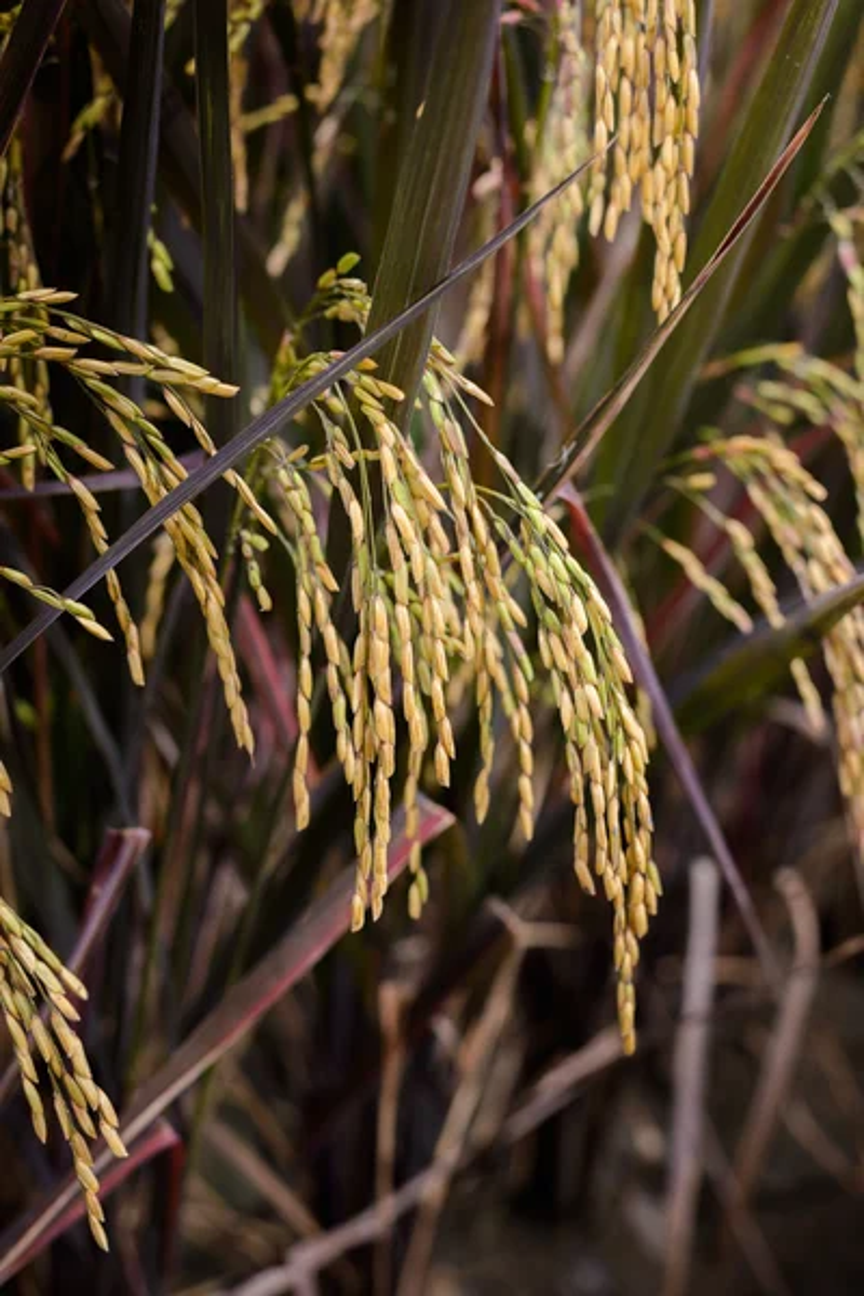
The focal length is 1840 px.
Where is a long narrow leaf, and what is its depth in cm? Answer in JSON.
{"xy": [664, 331], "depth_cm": 38.2}
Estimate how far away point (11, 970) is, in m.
0.337
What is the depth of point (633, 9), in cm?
35.8
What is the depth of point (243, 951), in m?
0.468
